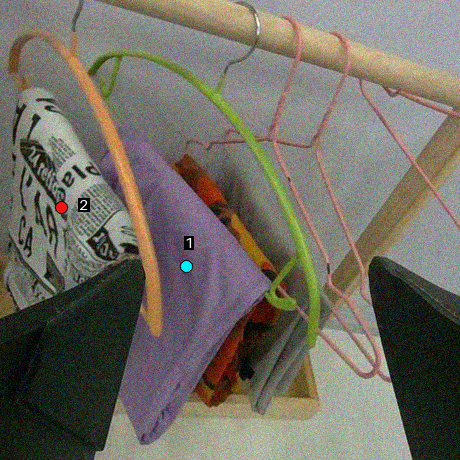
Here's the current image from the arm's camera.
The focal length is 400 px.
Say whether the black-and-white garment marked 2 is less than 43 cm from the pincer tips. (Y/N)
Y

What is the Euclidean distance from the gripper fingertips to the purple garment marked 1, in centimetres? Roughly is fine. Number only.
26

